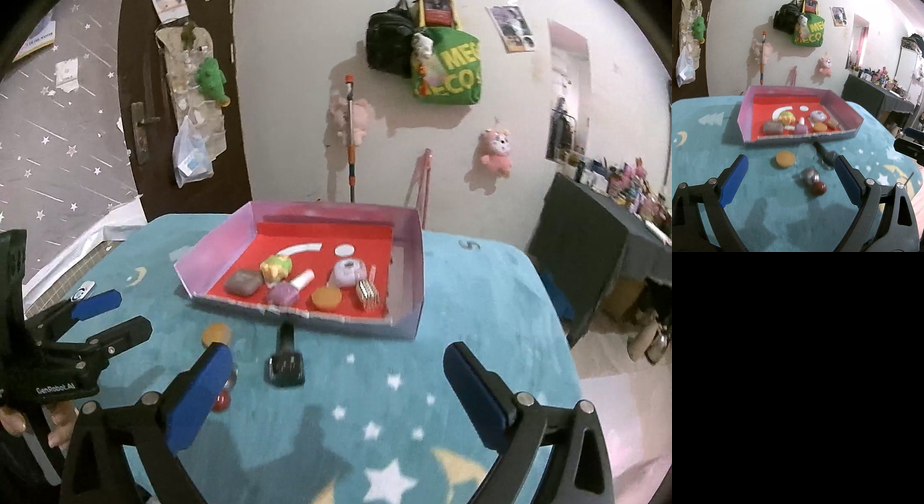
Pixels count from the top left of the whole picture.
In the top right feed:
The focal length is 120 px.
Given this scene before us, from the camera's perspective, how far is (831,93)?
17.85 inches

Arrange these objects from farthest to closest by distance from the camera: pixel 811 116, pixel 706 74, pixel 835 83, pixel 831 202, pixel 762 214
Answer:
pixel 835 83
pixel 706 74
pixel 811 116
pixel 831 202
pixel 762 214

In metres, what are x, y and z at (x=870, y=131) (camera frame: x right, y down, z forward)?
(0.271, 0.019, 0.388)

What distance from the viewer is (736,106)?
1.230 ft

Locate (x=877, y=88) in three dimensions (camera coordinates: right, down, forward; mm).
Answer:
(882, -400, 1066)

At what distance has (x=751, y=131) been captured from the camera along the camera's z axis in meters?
0.29

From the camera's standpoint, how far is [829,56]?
126.8 cm

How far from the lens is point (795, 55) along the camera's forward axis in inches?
46.32

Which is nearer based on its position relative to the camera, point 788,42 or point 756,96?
point 756,96

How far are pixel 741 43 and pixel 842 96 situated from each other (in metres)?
1.49

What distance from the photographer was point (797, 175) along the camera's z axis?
0.701ft

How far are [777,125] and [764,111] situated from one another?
110 mm

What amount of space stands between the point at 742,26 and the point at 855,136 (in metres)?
1.38

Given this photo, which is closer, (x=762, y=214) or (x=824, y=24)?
(x=762, y=214)

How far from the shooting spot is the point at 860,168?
0.801ft

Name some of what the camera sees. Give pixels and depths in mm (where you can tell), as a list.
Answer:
- orange disc [820,127]: 324 mm
- purple nail-polish bottle [800,128]: 298 mm
- pink-walled tray [745,116]
- grey case [773,127]: 283 mm

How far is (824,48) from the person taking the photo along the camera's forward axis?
119.6cm

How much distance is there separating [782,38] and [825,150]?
127.1 cm
